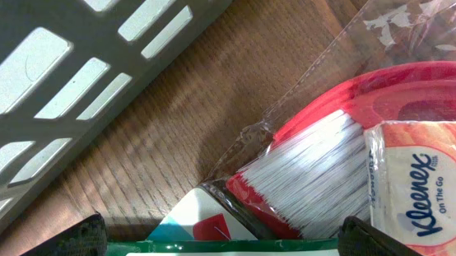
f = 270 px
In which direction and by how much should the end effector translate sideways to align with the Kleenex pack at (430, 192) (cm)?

It comes to 8.0 cm right.

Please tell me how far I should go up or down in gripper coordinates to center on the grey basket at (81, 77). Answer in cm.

The gripper should go 5.2 cm up.

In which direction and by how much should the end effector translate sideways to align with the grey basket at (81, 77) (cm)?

It comes to 4.4 cm left.

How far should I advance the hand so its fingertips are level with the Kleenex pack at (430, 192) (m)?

About 0.011 m.

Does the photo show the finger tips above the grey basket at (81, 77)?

No.

